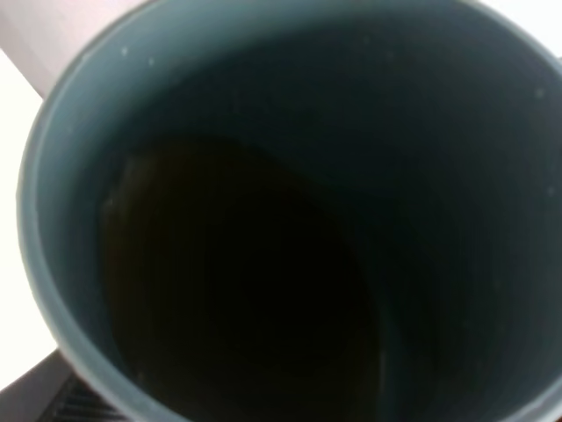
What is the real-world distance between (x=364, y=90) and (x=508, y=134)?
0.031 meters

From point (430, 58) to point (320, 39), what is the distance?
21mm

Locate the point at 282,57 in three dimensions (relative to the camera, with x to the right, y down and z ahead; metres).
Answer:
(0.000, -0.031, 0.107)

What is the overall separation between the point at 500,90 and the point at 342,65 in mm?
31

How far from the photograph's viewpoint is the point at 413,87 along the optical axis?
0.353 ft

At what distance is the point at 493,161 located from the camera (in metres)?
0.104

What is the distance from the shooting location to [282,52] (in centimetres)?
10.5

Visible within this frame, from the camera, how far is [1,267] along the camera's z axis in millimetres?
249

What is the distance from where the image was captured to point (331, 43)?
0.338ft

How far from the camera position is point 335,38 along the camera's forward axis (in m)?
0.102

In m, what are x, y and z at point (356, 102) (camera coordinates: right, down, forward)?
(0.016, -0.024, 0.119)

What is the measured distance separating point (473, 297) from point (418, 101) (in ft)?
0.142

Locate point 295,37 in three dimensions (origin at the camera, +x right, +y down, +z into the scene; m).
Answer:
(0.002, -0.033, 0.101)

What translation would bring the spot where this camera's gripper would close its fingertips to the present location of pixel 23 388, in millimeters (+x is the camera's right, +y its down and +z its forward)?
(-42, -3, -38)

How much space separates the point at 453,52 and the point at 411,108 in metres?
0.018

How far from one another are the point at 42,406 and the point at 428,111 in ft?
0.285

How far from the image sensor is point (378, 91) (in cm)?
11.3

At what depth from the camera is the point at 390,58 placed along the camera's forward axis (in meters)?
0.103

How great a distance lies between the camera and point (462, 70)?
0.098 meters
